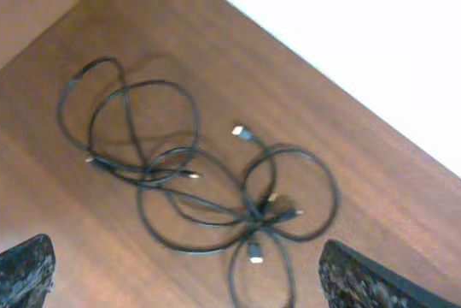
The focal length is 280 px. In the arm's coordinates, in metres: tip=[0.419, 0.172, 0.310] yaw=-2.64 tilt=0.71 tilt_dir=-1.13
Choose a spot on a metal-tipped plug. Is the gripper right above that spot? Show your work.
Metal-tipped plug: pixel (240, 131)
Where the gripper would land: (179, 233)
Error right in the picture ≈ 0.094 m
Error up in the picture ≈ 0.158 m
Picture right, in the arm's axes = (cos(yaw), sin(yaw)) = (cos(-2.64), sin(-2.64)) = (-0.877, -0.481)
Picture up, in the arm's axes = (-sin(yaw), cos(yaw)) = (0.481, -0.877)
Move = error right × picture right + error up × picture up = 0.094 × (-0.877, -0.481) + 0.158 × (0.481, -0.877) = (-0.006, -0.184) m
Goal = tip + move = (0.419, 0.172) + (-0.006, -0.184) = (0.413, -0.012) m
Length of the move = √((-0.006)² + (-0.184)²) = 0.184 m
Lined up (within 0.02 m)? 0.184 ≥ 0.02, so no
